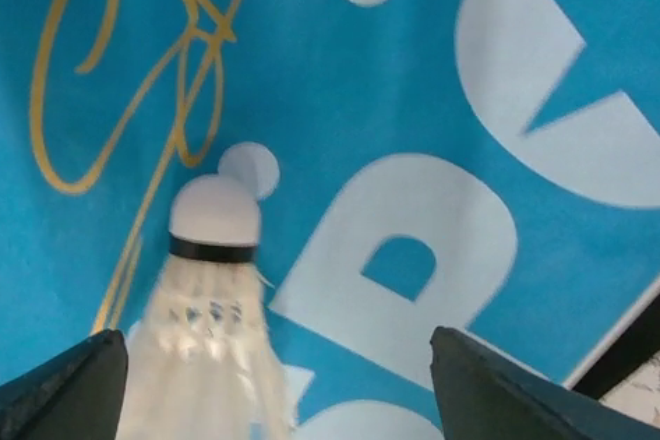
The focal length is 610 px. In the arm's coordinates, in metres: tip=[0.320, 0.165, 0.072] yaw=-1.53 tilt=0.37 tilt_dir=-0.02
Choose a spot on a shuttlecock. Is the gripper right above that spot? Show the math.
Shuttlecock: pixel (207, 341)
Spot straight below the gripper: (274, 238)
Offset right in the picture ≈ -0.021 m
Offset up in the picture ≈ -0.020 m
Picture right, in the arm's axes = (cos(yaw), sin(yaw)) = (cos(-1.53), sin(-1.53)) = (0.041, -0.999)
Picture up, in the arm's axes = (-sin(yaw), cos(yaw)) = (0.999, 0.041)
Move = offset right * picture right + offset up * picture up = -0.021 * (0.041, -0.999) + (-0.020) * (0.999, 0.041) = (-0.021, 0.020) m
Goal = tip + move = (0.320, 0.165) + (-0.021, 0.020) = (0.299, 0.185) m
Distance to move = sqrt((-0.021)^2 + 0.020^2) = 0.029 m
Lined up (within 0.02 m)? 0.029 >= 0.02, so no
